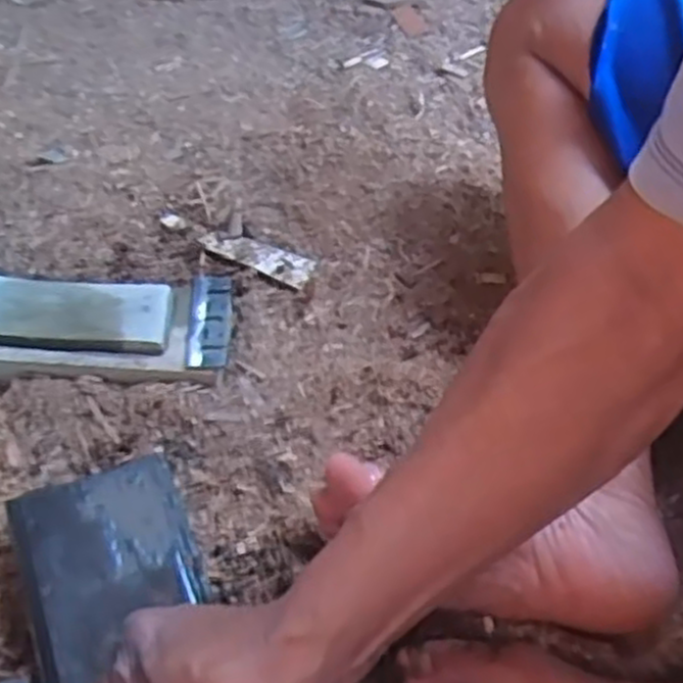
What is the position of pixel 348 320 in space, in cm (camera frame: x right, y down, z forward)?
(0.6, -1.7, 62.8)

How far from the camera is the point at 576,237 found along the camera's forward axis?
33.3cm

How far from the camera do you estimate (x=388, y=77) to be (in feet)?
2.690

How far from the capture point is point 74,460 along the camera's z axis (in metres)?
0.542

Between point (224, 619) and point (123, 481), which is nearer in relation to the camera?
point (224, 619)

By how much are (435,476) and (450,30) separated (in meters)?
0.658

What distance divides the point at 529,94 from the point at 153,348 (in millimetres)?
317

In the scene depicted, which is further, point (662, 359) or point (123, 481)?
point (123, 481)

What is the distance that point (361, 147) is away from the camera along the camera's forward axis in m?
0.754

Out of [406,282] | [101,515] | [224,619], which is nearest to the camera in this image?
[224,619]

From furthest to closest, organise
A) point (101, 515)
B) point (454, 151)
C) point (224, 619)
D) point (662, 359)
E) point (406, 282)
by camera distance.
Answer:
point (454, 151)
point (406, 282)
point (101, 515)
point (224, 619)
point (662, 359)

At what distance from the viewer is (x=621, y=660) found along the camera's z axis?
467 millimetres

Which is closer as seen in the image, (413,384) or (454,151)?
(413,384)

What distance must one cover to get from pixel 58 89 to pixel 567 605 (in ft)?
2.268

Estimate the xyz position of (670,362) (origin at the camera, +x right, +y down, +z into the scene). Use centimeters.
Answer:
(13.2, 0.9, 32.6)

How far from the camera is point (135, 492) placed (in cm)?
48.8

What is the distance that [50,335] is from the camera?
0.573 metres

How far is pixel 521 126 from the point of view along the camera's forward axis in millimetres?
558

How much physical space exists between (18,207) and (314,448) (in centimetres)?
35.5

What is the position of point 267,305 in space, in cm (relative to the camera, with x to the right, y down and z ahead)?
(-5.8, -2.8, 63.6)

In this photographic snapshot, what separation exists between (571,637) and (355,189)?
41.2cm

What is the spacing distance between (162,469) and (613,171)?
13.49 inches

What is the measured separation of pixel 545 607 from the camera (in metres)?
0.470
